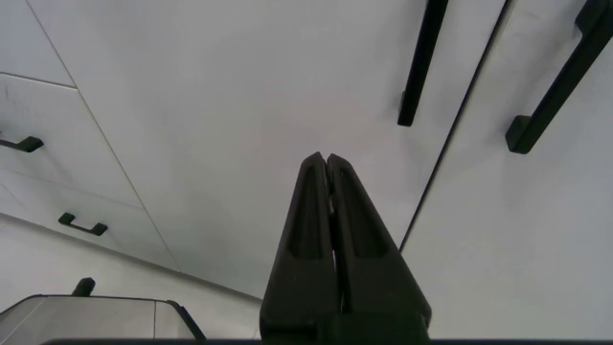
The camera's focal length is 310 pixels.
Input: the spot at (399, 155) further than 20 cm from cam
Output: yes
